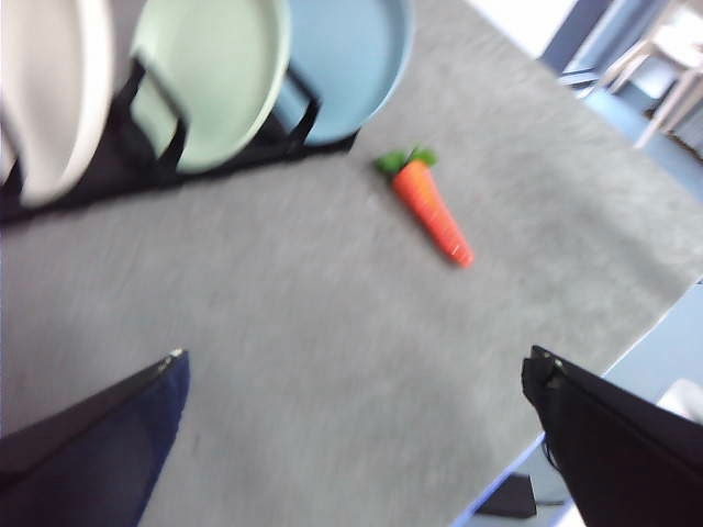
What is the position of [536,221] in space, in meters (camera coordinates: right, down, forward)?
(0.236, -0.058, 0.666)

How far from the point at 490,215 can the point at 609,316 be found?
0.185 metres

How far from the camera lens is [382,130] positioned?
2.222 feet

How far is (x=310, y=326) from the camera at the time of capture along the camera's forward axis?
0.441m

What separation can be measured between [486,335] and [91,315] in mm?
359

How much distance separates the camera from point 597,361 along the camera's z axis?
54.3 cm

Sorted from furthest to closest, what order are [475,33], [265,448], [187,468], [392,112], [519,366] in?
[475,33] → [392,112] → [519,366] → [265,448] → [187,468]

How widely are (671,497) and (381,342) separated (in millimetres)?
379

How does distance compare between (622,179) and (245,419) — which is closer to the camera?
(245,419)

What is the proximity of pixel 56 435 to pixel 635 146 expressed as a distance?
1028 millimetres

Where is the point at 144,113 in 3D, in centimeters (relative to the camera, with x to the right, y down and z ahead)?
(-21.1, -14.8, 49.3)

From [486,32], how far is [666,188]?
1.496 feet

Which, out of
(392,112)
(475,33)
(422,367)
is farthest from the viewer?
(475,33)

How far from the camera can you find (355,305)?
47.2 cm

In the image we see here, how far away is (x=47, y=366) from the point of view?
0.352m

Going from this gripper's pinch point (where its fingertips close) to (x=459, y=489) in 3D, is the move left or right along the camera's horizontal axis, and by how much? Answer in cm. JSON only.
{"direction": "right", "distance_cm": 8.0}

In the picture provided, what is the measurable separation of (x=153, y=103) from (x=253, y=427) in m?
0.322

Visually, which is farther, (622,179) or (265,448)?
(622,179)

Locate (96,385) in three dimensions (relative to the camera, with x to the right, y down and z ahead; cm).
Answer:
(-18.7, 8.6, 35.5)

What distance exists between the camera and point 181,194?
19.18 inches

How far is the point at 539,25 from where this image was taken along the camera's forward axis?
58.03 inches

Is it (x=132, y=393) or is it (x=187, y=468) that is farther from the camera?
(x=187, y=468)

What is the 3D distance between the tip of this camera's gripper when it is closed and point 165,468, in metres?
0.268

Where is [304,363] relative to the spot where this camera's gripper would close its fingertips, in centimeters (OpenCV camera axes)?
(-4.6, 5.6, 28.4)

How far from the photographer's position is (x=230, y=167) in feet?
1.687

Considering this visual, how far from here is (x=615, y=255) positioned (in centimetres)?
68.1

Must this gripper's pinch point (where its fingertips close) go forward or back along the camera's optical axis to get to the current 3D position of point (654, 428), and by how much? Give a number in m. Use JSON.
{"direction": "back", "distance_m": 0.045}
